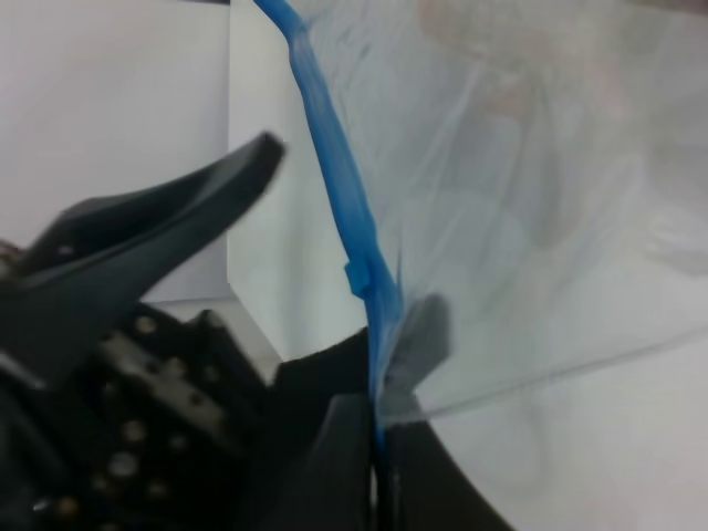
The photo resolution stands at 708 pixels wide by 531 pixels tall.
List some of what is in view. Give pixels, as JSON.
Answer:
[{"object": "blue zip strip", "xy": [333, 178]}]

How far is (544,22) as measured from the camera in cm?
30.2

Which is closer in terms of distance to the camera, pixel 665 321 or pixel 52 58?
pixel 665 321

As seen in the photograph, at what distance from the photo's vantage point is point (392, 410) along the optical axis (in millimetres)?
108

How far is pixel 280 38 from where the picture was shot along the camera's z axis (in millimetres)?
603

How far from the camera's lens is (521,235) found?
0.313 m

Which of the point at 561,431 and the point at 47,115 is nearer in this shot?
the point at 561,431

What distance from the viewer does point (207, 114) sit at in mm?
802

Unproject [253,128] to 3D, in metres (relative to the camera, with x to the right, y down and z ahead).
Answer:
(-0.106, -0.142, 0.699)

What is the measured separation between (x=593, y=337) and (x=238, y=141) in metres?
0.543

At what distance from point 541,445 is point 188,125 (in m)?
0.606

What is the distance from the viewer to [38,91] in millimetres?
732

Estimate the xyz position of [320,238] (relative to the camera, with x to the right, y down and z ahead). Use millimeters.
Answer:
(-30, -23, 562)

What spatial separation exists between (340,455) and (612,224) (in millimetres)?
219

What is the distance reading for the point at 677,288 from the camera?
25.7cm

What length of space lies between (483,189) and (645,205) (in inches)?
3.38

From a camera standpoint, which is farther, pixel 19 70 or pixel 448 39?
pixel 19 70

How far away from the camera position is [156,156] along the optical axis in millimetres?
809
